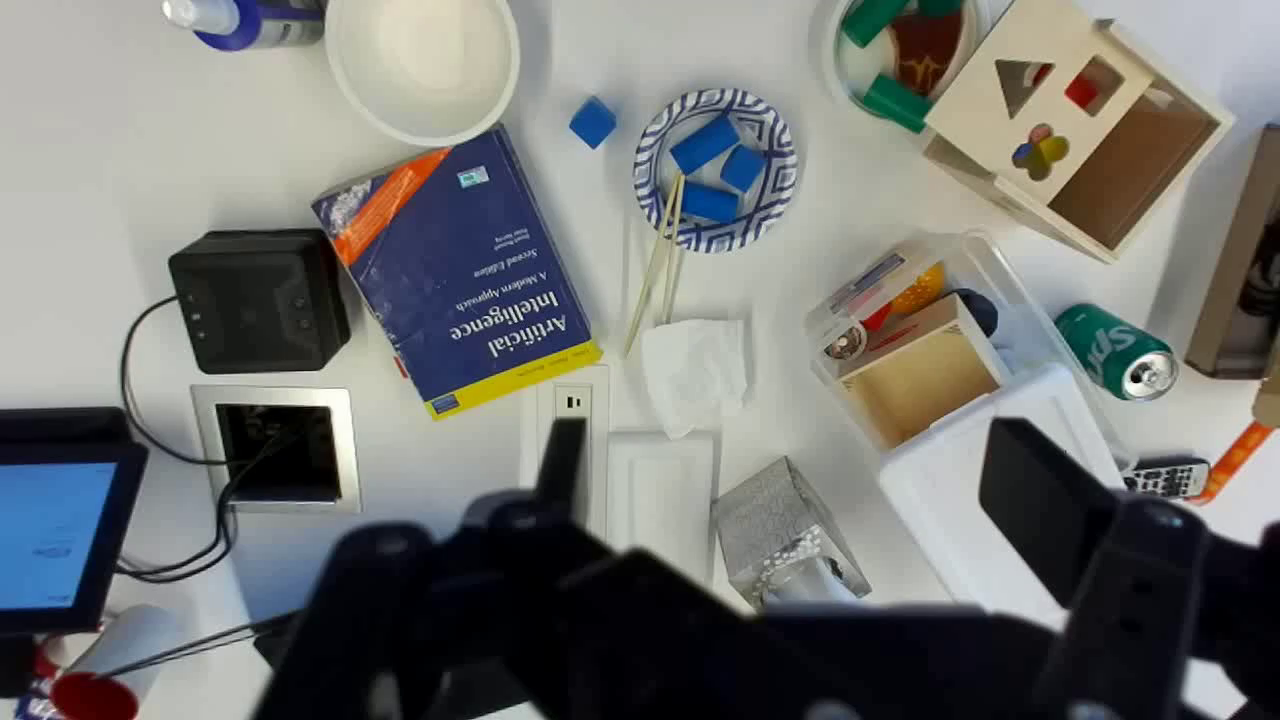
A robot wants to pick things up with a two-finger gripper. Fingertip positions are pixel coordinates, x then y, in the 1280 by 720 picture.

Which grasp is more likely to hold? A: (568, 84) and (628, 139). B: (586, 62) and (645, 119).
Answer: A

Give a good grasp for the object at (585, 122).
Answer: [[570, 98], [615, 140]]

